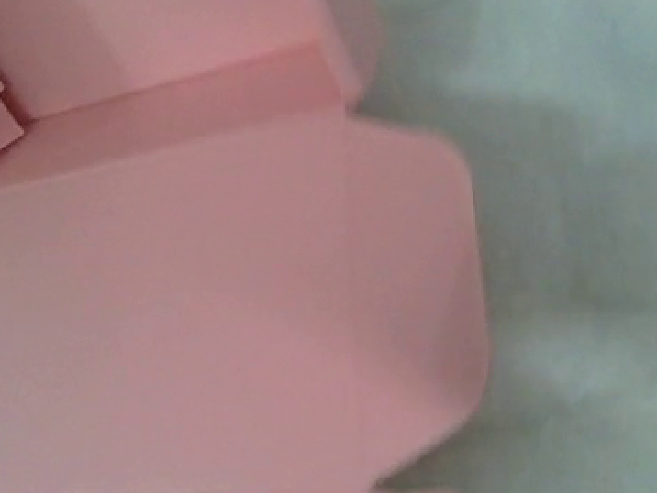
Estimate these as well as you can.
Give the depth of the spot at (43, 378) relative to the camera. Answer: ~23.0 centimeters
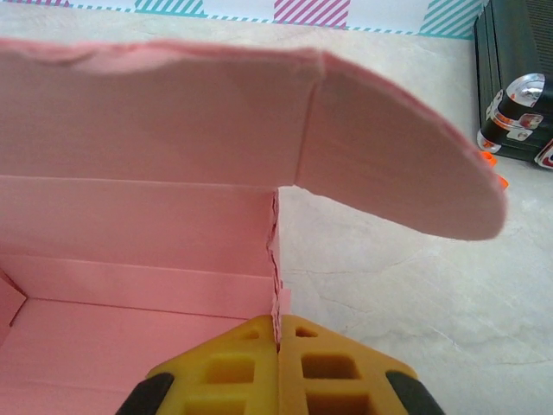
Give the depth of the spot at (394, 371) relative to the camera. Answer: ~6.2 centimeters
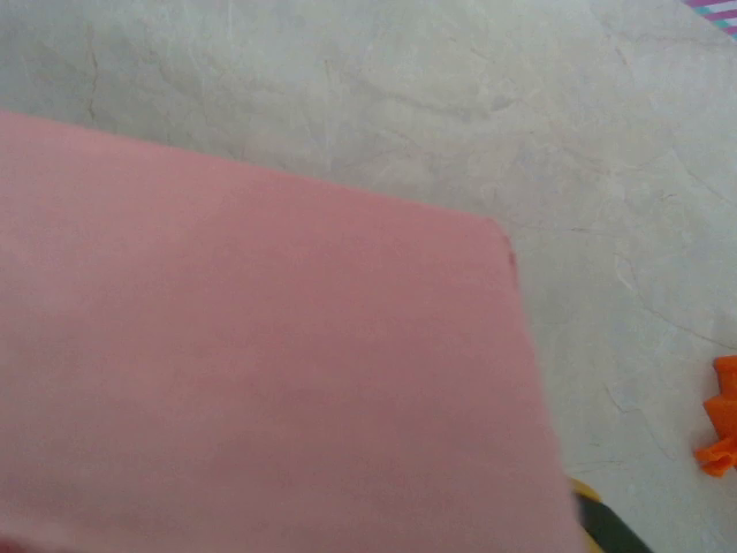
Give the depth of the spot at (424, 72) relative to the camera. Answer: ~17.3 centimeters
